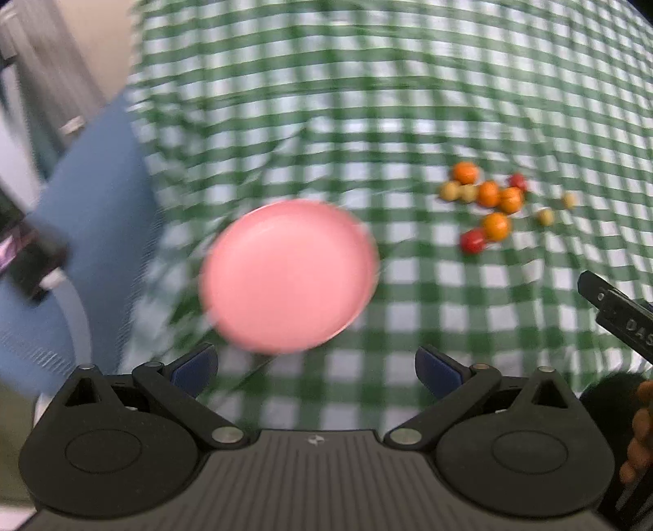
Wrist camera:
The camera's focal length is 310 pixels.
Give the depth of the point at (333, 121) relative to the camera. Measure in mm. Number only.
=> 496
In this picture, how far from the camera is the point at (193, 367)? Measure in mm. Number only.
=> 108
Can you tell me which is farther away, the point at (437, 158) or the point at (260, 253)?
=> point at (437, 158)
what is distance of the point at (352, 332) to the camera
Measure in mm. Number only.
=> 324
